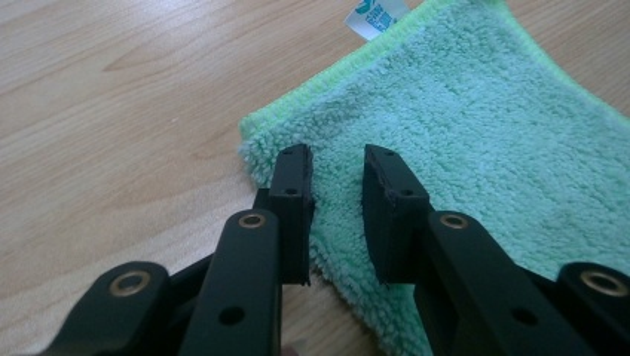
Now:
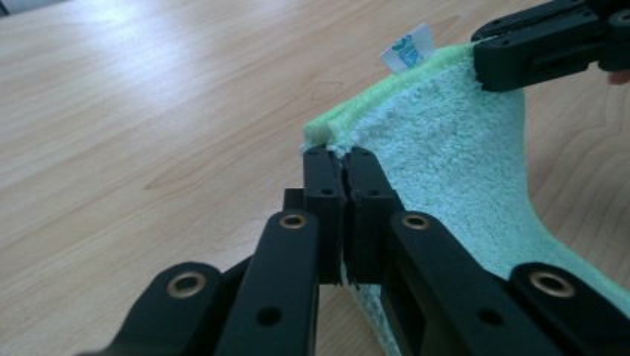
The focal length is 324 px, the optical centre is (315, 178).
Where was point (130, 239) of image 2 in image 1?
[81, 136]
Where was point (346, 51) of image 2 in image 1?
out of view
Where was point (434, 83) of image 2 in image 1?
moved
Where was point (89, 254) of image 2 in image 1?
[24, 153]
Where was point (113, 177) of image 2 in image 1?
[61, 52]
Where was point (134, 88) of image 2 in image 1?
out of view
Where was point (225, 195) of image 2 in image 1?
[216, 83]
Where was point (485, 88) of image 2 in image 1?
moved
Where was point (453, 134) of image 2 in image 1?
moved
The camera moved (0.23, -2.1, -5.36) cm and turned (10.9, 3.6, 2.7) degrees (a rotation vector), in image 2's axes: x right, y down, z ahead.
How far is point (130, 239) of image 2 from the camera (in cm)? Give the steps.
Match in image 1: (81, 136)
Lens distortion: small
Without the rotation = (81, 136) rotated by (-10.9, -3.6, -2.7) degrees = (49, 209)
Disparity in x = 49 − 130 = -81 px
Pixels from centre = 49 − 315 = -266 px
Depth = (focal length × move right − pixels from centre × move ahead) ÷ disparity = (324 × 0.23 − (-266) × (-5.36)) ÷ (-81) = (74.52 − 1425.76) ÷ (-81) = -1351.24 ÷ (-81) = 16.7 cm
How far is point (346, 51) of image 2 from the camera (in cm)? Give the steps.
Match in image 1: out of view, so can't triangulate
Depth by eye ≈ 27.2 cm
